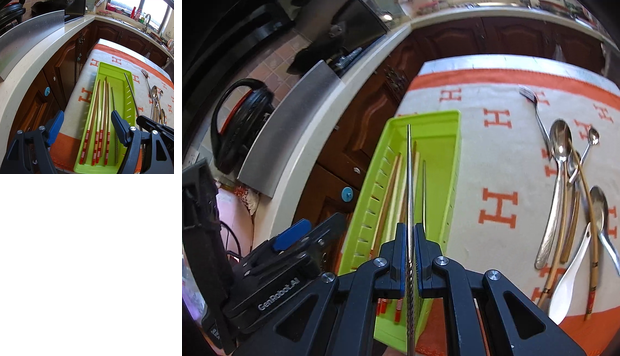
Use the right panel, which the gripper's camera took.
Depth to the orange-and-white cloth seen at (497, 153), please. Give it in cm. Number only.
20.8
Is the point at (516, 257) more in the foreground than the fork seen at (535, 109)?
yes
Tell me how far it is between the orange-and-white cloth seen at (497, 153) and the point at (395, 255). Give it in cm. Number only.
19.8
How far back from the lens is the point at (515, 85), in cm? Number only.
24.1
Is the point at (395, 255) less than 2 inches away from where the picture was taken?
no
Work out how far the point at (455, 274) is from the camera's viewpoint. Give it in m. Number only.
0.069
